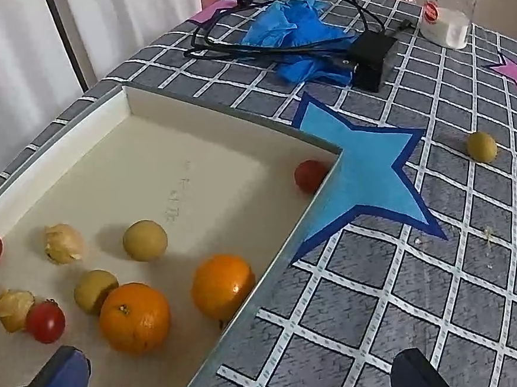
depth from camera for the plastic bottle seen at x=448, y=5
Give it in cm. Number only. 32.1
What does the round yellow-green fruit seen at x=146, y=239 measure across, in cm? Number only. 2.7
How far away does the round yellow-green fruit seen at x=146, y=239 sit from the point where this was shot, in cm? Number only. 21.2
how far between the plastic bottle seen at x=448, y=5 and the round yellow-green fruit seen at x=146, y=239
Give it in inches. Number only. 17.4
